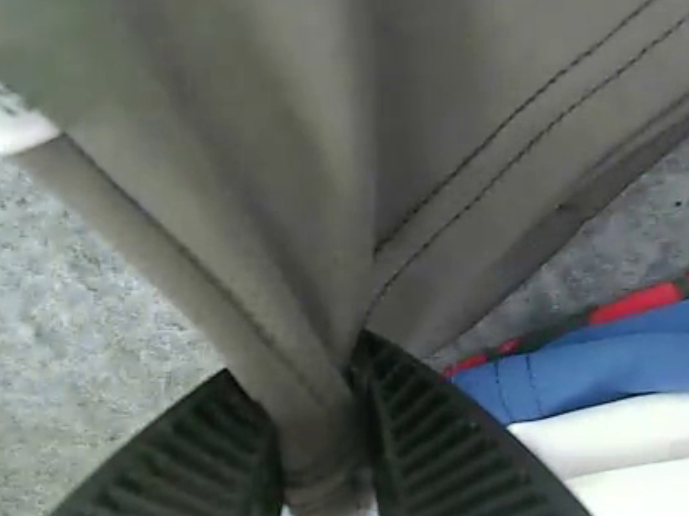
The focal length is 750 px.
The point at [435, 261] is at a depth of 16 centimeters.
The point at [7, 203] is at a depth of 19 centimeters.
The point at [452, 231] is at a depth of 15 centimeters.
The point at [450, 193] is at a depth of 15 centimeters.
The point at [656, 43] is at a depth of 14 centimeters.
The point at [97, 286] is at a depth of 20 centimeters.
